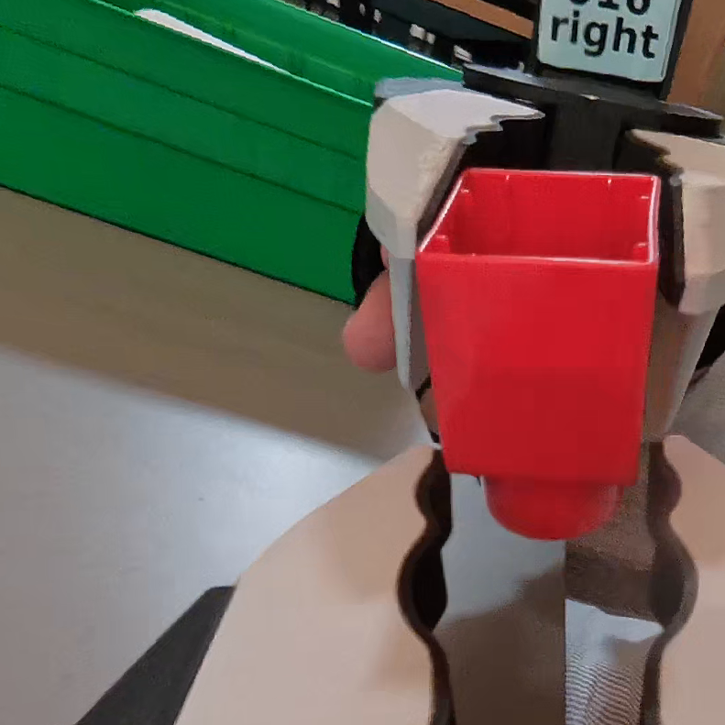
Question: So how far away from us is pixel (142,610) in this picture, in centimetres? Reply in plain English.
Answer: In camera coordinates, pixel (142,610) has a depth of 22.1 cm.

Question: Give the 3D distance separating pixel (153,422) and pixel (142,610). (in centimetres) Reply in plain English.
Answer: The vector from pixel (153,422) to pixel (142,610) has a length of 9.4 cm.

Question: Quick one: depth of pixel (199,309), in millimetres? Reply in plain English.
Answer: Pixel (199,309) sits 388 mm from the camera.

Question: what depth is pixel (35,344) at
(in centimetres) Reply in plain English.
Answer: Pixel (35,344) appears at a camera distance of 33.4 cm.

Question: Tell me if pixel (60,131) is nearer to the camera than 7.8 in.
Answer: no

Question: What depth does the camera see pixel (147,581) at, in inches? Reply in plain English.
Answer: Pixel (147,581) has a depth from the camera of 9.1 in.

